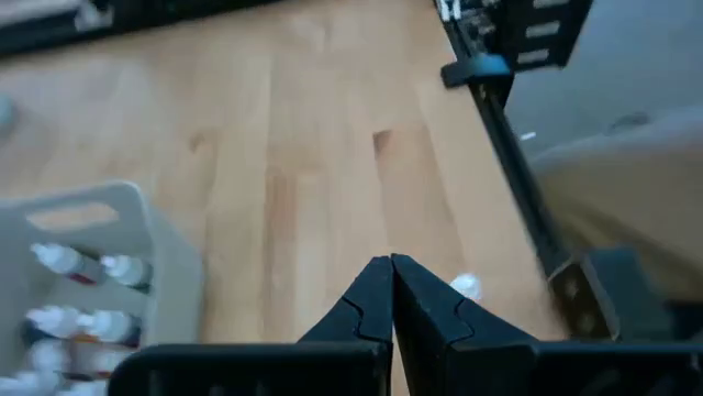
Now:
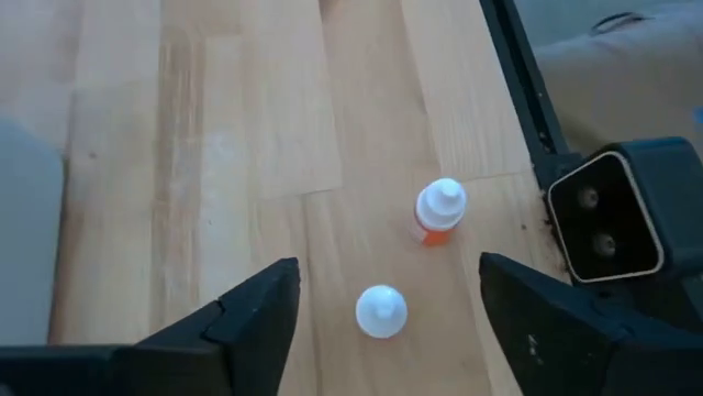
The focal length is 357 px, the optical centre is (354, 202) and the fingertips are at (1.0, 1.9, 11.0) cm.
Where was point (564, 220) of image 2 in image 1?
[561, 303]
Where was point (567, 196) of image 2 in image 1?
[560, 285]
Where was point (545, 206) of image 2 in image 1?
[551, 292]
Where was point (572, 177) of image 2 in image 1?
[559, 274]
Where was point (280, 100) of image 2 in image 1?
[348, 218]
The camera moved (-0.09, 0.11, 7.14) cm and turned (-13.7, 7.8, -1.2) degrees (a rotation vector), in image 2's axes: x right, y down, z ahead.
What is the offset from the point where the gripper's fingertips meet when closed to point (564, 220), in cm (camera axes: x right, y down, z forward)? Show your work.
In image 1: (561, 303)
Lens distortion: small
With the camera's turn undone = (561, 303) rotated by (13.7, -7.8, 1.2) degrees = (493, 215)
Shift in x = 493 - 564 = -71 px
Pixels from centre = 493 - 354 = 139 px
Depth = (focal length * move right - pixels from centre * move ahead) / shift = (357 * (-0.09) - 139 * 7.14) / (-71) = (-32.13 - 992.46) / (-71) = -1024.59 / (-71) = 14.4 cm
Right of the camera = (x - centre x) * depth / focal length = (564 - 354) * 14.4 / 357 = 8.5 cm
Down from the camera = (y - centre y) * depth / focal length = (220 - 202) * 14.4 / 357 = 0.7 cm
From the fingertips = (right, down, depth) - fingertips = (8.5, 0.7, 14.4) - (1.0, 1.9, 11.0) = (7.5, -1.2, 3.4) cm
Is that point where the fingertips would close? no
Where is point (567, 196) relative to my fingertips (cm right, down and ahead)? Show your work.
In image 1: (560, 285)
Lens distortion: small
With the camera's turn undone = (560, 285) rotated by (13.7, -7.8, 1.2) degrees = (494, 199)
Shift in x = 494 - 567 = -73 px
Pixels from centre = 494 - 354 = 140 px
Depth = (focal length * move right - pixels from centre * move ahead) / shift = (357 * (-0.09) - 140 * 7.14) / (-73) = (-32.13 - 999.6) / (-73) = -1031.73 / (-73) = 14.1 cm
Right of the camera = (x - centre x) * depth / focal length = (567 - 354) * 14.1 / 357 = 8.4 cm
Down from the camera = (y - centre y) * depth / focal length = (196 - 202) * 14.1 / 357 = -0.2 cm
From the fingertips = (right, down, depth) - fingertips = (8.4, -0.2, 14.1) - (1.0, 1.9, 11.0) = (7.4, -2.1, 3.1) cm
Is that point where the fingertips would close? no
